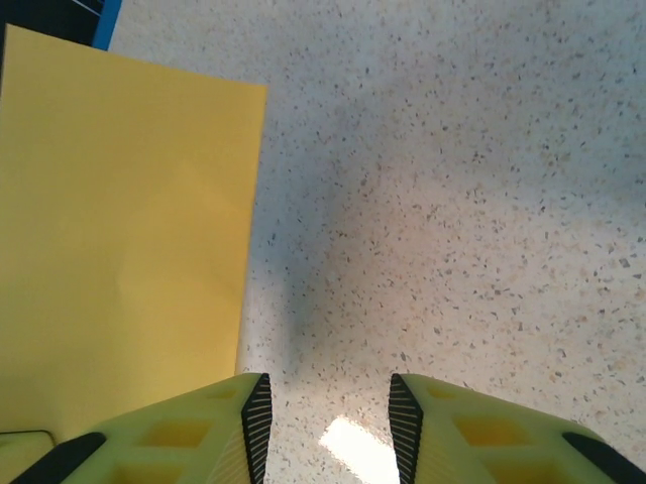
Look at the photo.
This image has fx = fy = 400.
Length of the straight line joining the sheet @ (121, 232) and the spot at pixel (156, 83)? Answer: About 6 centimetres.
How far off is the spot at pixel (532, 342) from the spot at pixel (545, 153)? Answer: About 10 centimetres.
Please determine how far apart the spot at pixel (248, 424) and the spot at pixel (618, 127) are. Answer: About 22 centimetres.
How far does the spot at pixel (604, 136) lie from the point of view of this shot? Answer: About 20 centimetres.
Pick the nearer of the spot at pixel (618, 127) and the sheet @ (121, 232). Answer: The sheet @ (121, 232).
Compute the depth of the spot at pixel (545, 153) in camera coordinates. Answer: About 21 centimetres.
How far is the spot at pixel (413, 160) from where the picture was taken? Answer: About 26 centimetres.
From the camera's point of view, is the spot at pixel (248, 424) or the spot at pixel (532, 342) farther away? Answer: The spot at pixel (532, 342).
